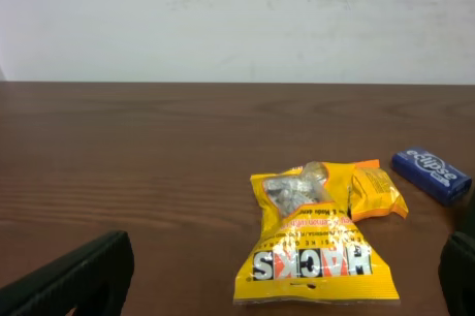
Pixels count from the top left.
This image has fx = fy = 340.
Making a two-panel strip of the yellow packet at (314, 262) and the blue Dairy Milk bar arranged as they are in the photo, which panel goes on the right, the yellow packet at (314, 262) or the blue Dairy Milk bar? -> the blue Dairy Milk bar
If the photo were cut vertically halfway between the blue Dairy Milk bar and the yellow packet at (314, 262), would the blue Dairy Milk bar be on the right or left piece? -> right
